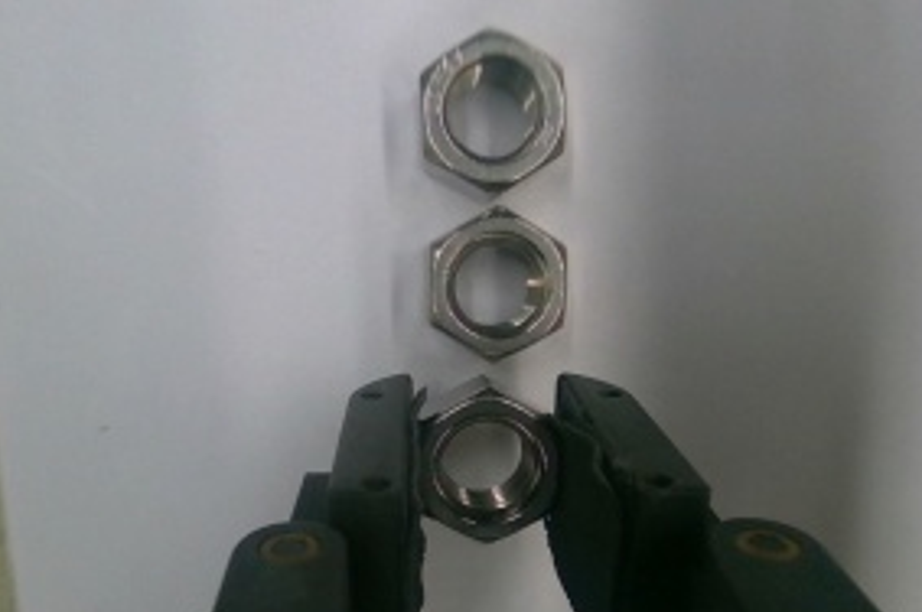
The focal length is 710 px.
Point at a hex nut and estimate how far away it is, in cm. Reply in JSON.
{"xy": [493, 60], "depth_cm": 10.4}
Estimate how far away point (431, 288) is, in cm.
11.4
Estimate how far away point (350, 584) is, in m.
0.068
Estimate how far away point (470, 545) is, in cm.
12.5
